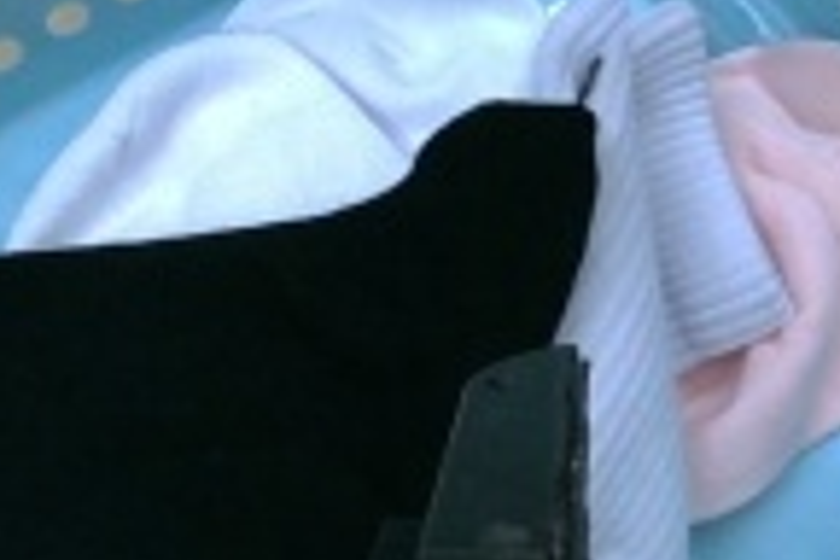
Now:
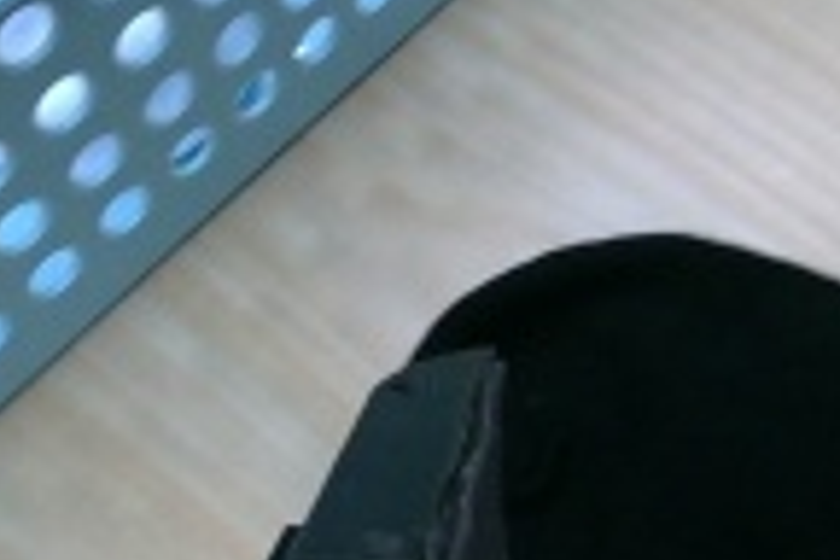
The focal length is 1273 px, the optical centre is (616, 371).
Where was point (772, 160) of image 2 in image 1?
out of view
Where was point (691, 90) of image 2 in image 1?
out of view
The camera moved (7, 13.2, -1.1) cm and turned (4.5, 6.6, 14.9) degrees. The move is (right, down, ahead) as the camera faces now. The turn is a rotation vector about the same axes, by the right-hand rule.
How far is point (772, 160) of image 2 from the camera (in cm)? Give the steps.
Match in image 1: out of view, so can't triangulate
Depth: about 24.3 cm
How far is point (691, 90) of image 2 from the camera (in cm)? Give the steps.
Match in image 1: out of view, so can't triangulate
Depth: about 24.8 cm
